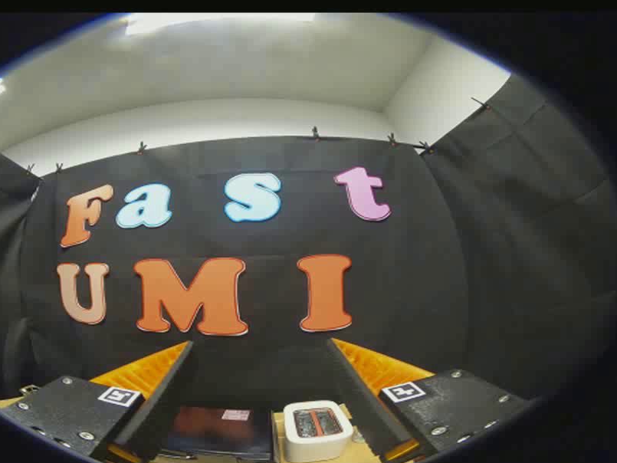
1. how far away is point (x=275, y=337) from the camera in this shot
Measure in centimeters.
The depth is 66.8 centimeters.
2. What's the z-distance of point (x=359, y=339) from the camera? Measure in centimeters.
Its depth is about 71.4 centimeters.
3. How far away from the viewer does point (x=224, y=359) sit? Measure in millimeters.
Roughly 617 millimeters.
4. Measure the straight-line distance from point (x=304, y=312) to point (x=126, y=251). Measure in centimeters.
Roughly 63.0 centimeters in a straight line.
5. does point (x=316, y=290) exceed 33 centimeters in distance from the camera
yes
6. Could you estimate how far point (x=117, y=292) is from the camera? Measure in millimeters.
Close to 621 millimeters.
